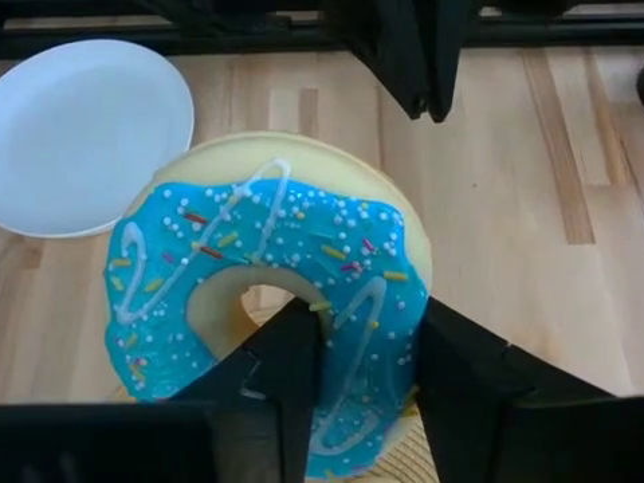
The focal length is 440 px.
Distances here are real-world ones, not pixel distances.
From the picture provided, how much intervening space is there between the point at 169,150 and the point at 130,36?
0.14m

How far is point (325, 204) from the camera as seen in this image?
0.272ft

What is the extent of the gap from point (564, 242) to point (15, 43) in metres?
0.52

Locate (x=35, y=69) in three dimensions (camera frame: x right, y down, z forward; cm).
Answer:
(-25.6, -15.4, 39.1)

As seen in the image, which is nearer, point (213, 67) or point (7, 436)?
point (7, 436)

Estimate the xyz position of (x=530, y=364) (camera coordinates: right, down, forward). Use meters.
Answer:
(0.034, 0.020, 0.070)

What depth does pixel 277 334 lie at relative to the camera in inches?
3.15

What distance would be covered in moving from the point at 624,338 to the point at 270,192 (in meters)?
0.33

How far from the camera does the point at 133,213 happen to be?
0.293ft

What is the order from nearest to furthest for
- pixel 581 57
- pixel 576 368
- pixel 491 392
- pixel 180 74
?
pixel 491 392
pixel 576 368
pixel 180 74
pixel 581 57

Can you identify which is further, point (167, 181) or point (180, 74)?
point (180, 74)

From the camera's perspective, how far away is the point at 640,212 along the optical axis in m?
0.35

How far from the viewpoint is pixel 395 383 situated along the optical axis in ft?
0.30

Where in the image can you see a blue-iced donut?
(270,309)

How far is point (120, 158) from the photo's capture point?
37.0 centimetres

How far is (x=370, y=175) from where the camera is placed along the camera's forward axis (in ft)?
0.29

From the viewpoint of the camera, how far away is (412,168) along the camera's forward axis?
0.37m

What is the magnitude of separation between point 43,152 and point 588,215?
45.8cm
